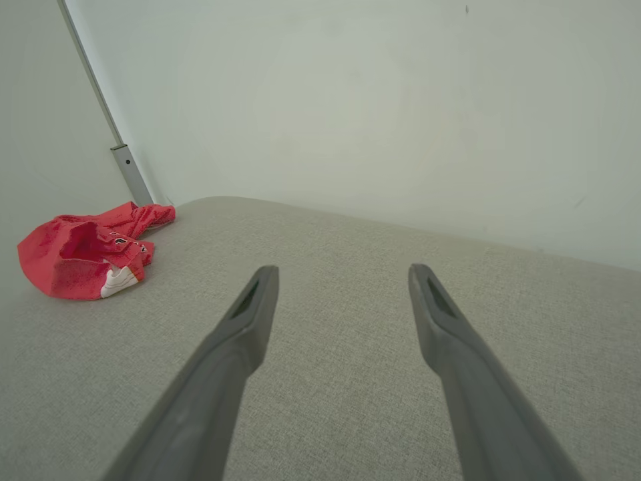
what is distance of the red garment @ (88, 251) to the camera
I need it in centimeters. Use a full sentence.
From the lens, the red garment @ (88, 251) is about 37.4 centimetres away.
What's nearer the camera in this picture, the surface at (551, 317) or the surface at (219, 305)? Use a full sentence.
Of the surface at (219, 305) and the surface at (551, 317), the one nearer the lens is the surface at (551, 317).
What's the depth of the surface at (280, 451) in this frame (centimeters)? Use a full sentence.
The surface at (280, 451) sits 19.8 centimetres from the camera.
Depth of the surface at (61, 380) from the viewer (centimeters)? Use a full sentence.
Seen from the camera, the surface at (61, 380) lies at a depth of 28.4 centimetres.
Can you tell how much farther the camera is from the surface at (40, 43) than from the surface at (639, 145) (centimeters)? Use a full sentence.
Measured from the camera, the surface at (40, 43) sits behind the surface at (639, 145) by 41.8 centimetres.
The surface at (415, 117) — depth (centimeters)? Use a full sentence.
From the viewpoint of this photo, the surface at (415, 117) is 48.5 centimetres away.
How far from the surface at (61, 380) is the red garment @ (88, 251) (centimeters)? Use a full sentence.
The real-world distance between the red garment @ (88, 251) and the surface at (61, 380) is approximately 14.2 centimetres.
Distance from the surface at (40, 43) to the surface at (639, 145) (centimeters)? Use a full sentence.
As the crow flies, the surface at (639, 145) to the surface at (40, 43) is 114.3 centimetres.
